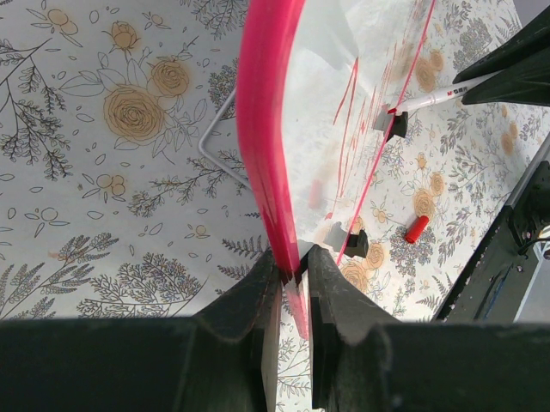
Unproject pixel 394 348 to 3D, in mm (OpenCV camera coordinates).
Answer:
(11, 13, 32)

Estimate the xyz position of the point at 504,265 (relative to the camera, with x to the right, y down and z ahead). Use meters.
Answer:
(0.337, 0.088, 0.512)

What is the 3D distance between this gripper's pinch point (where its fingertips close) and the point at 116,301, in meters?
0.15

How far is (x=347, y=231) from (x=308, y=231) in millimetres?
177

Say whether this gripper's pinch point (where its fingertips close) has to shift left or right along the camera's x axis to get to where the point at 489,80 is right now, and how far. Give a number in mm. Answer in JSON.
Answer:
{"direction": "right", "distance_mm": 143}

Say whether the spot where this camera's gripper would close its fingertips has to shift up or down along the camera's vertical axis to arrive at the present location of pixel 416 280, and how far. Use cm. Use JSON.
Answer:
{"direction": "down", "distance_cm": 6.4}

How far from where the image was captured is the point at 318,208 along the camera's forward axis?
152 mm

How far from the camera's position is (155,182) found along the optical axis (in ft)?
0.87

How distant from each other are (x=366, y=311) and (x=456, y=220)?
0.44 meters

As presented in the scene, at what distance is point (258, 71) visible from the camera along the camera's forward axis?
64 mm

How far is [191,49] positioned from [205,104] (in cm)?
4.3

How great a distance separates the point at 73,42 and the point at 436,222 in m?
0.40

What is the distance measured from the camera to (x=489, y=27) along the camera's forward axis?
0.58 metres

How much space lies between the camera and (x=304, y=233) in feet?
0.46

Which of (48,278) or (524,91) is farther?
(524,91)

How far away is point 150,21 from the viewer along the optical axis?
0.28 meters

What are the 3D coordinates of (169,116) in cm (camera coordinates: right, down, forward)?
(-7.6, -6.5, 27.6)

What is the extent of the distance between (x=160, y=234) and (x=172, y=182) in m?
0.04

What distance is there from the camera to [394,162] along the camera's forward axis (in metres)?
0.41

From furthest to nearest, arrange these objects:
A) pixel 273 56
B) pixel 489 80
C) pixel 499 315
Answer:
1. pixel 499 315
2. pixel 489 80
3. pixel 273 56

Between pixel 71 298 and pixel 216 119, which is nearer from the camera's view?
pixel 71 298

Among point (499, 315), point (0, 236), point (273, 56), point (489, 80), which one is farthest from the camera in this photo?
point (499, 315)

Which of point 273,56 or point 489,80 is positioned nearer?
point 273,56

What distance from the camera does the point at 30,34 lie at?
0.24 m

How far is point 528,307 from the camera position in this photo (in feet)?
1.77

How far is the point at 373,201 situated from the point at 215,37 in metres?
0.22

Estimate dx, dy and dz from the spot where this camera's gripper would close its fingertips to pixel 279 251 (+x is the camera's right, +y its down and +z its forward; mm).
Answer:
(-8, -7, -40)
